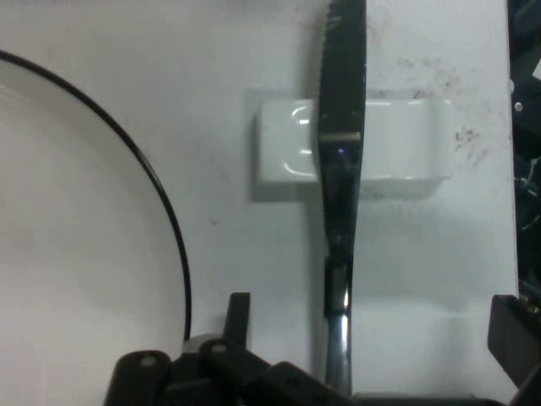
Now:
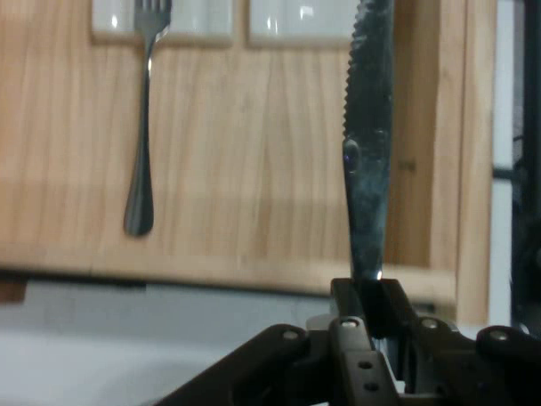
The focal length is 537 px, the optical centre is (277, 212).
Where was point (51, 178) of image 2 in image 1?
out of view
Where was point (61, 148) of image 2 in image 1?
out of view
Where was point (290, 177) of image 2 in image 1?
out of view
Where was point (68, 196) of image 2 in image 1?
out of view
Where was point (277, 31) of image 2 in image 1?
out of view
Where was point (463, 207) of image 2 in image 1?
out of view
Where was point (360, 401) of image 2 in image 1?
on the gripper
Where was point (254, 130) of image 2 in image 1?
out of view
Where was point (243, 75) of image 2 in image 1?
out of view
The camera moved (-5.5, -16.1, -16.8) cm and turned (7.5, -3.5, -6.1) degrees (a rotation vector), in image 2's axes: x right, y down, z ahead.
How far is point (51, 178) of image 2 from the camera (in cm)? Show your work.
Match in image 1: out of view, so can't triangulate
Estimated depth ~ 40.6 cm
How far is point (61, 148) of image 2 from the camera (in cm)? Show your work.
Match in image 1: out of view, so can't triangulate
Estimated depth ~ 41.0 cm
